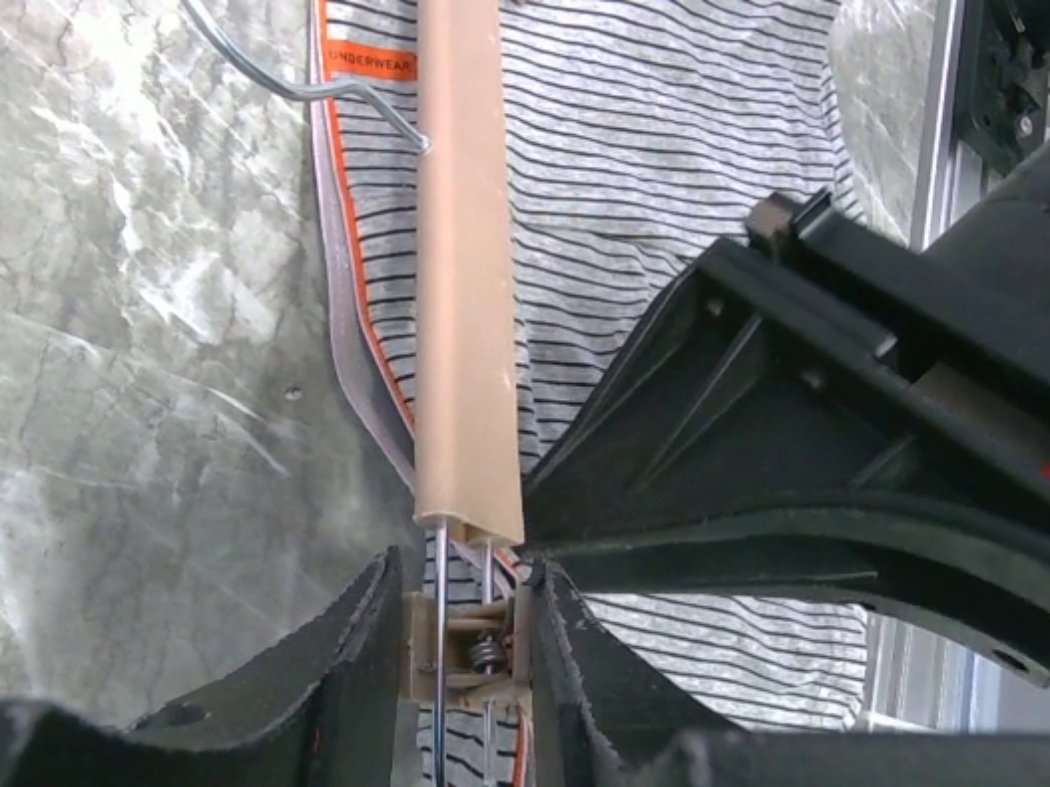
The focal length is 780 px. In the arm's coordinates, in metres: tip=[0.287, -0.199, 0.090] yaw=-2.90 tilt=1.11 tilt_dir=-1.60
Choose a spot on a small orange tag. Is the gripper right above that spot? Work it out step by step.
Small orange tag: at (349, 58)
Going straight down, the gripper lands at: (450, 577)
Gap right in the image ≈ -0.010 m
Gap up in the image ≈ 0.158 m
Image right, in the arm's axes = (cos(yaw), sin(yaw)) = (cos(-2.90), sin(-2.90)) = (-0.971, -0.239)
Image up, in the arm's axes = (-sin(yaw), cos(yaw)) = (0.239, -0.971)
Move = gap right * image right + gap up * image up = -0.010 * (-0.971, -0.239) + 0.158 * (0.239, -0.971) = (0.047, -0.151) m
New position = tip + move = (0.287, -0.199) + (0.047, -0.151) = (0.334, -0.350) m
Length of the move = sqrt(0.047^2 + (-0.151)^2) = 0.158 m
Lined up (within 0.02 m)? 0.158 >= 0.02, so no
